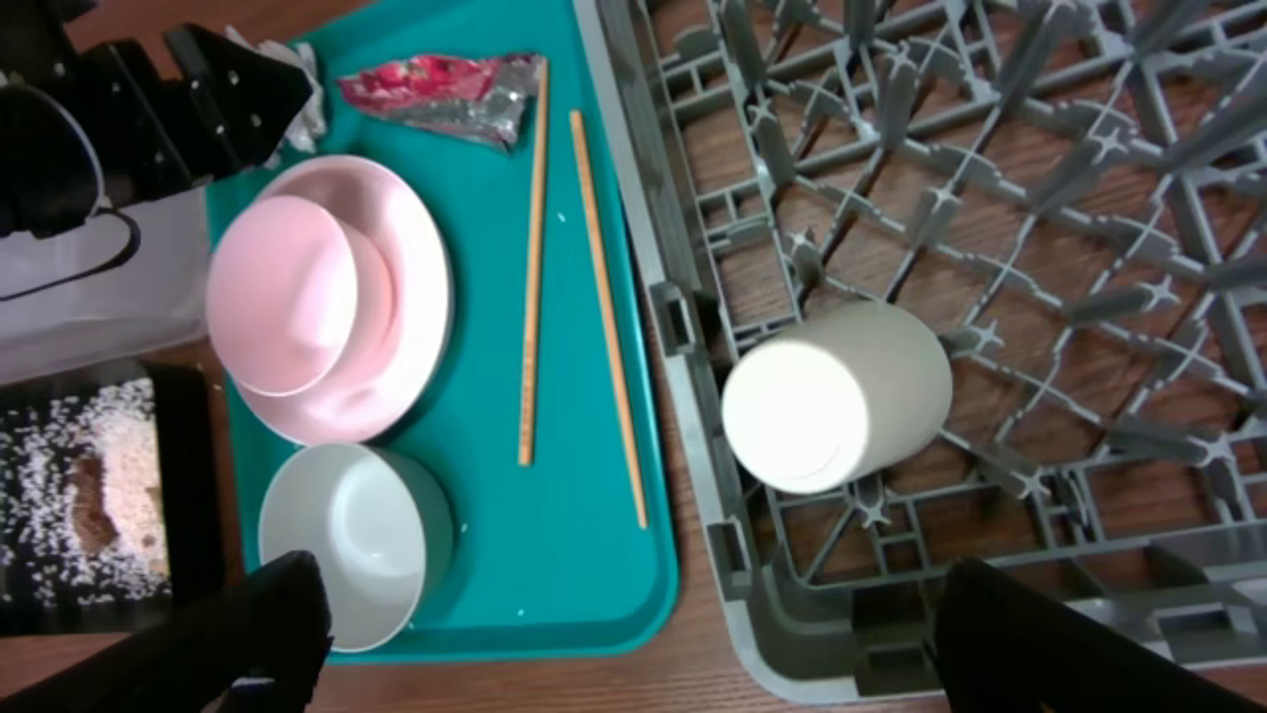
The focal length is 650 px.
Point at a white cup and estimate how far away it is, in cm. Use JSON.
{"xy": [838, 393], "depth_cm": 21.7}
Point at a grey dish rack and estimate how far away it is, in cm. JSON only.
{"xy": [899, 78], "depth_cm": 23.8}
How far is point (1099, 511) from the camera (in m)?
0.282
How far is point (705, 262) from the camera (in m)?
0.316
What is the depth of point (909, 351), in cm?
24.8
